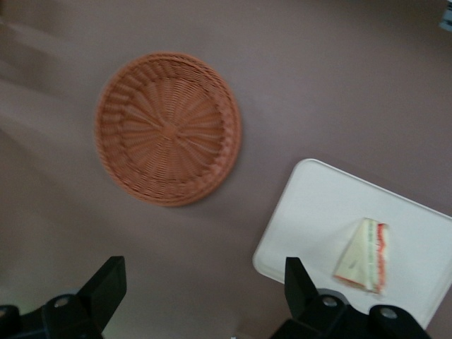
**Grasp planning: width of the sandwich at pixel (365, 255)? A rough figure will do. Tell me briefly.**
I'd estimate 8 cm.

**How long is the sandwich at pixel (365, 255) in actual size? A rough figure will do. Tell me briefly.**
I make the sandwich at pixel (365, 255) about 14 cm.

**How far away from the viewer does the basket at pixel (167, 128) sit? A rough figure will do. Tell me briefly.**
That's 56 cm.

